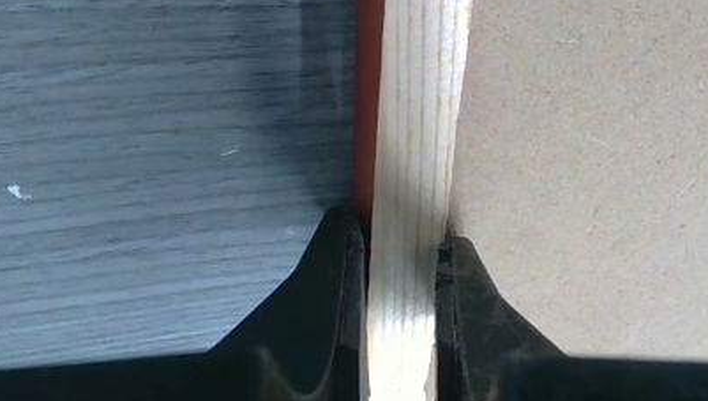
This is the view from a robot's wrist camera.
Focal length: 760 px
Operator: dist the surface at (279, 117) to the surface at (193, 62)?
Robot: I'd say 1.8 cm.
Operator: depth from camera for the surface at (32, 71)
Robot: Roughly 12.4 cm from the viewpoint.
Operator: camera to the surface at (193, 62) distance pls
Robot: About 12.8 cm from the camera.
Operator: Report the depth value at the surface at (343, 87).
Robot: 13.7 cm, roughly.
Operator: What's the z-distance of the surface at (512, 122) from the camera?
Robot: Around 14.2 cm.
